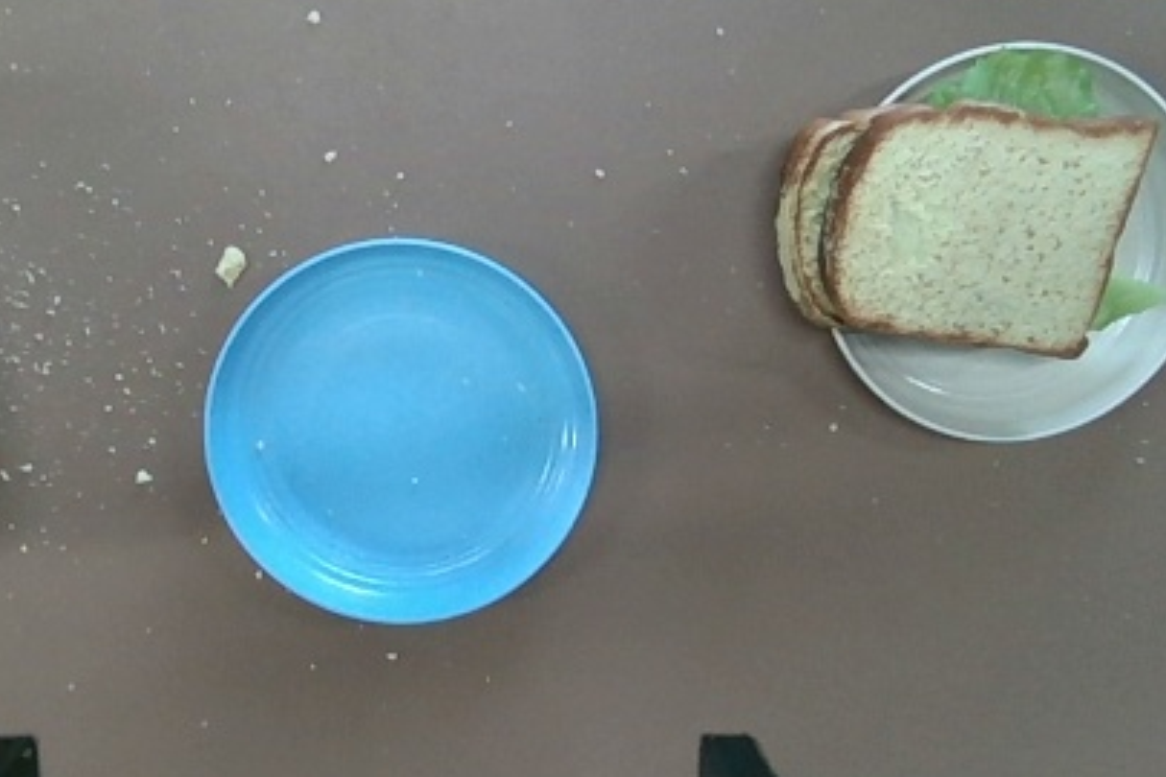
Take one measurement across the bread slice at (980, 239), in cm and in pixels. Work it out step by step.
Physical span ~ 11.0 cm
Edges: (967, 344), (998, 108)
Span in pixels = sqrt((998 - 967)**2 + (344 - 108)**2) = 238 px
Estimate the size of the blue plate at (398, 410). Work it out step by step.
Physical span ~ 19.7 cm
Edges: (264, 294), (538, 568)
Span in pixels = sqrt((538 - 264)**2 + (568 - 294)**2) = 387 px
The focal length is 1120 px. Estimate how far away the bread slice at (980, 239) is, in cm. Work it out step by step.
Distance = focal length * physical span / span in pixels = 1120 * 11.0 / 238 = 51.8 cm
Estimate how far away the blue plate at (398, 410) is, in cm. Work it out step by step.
Distance = focal length * physical span / span in pixels = 1120 * 19.7 / 387 = 57.0 cm
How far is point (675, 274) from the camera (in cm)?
57.4
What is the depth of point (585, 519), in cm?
59.0
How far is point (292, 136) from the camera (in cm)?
56.4
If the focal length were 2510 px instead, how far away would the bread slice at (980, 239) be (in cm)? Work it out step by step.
Distance = focal length * physical span / span in pixels = 2510 * 11.0 / 238 = 116.0 cm
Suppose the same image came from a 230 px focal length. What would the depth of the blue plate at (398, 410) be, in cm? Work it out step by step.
Distance = focal length * physical span / span in pixels = 230 * 19.7 / 387 = 11.7 cm
